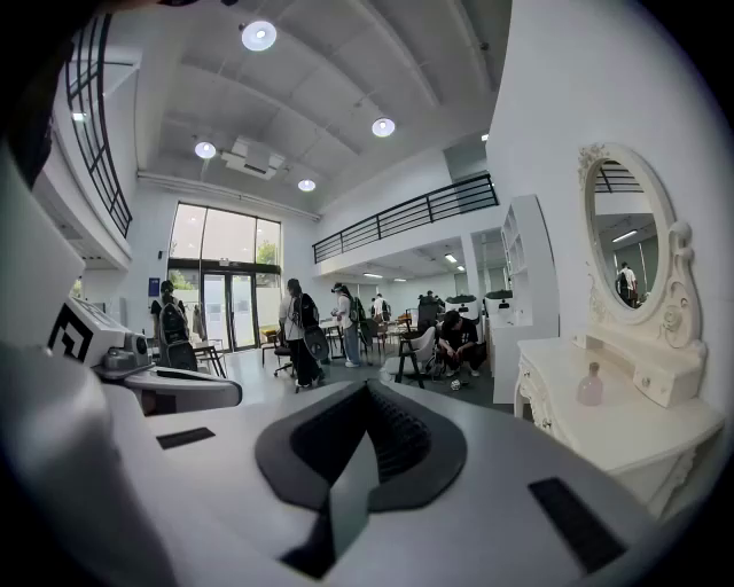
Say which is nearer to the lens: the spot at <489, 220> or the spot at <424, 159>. The spot at <489, 220>.
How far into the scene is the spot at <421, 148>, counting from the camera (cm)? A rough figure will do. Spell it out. Three hundred fifty-seven centimetres.
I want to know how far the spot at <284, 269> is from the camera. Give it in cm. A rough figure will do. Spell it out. Five hundred thirty-three centimetres.
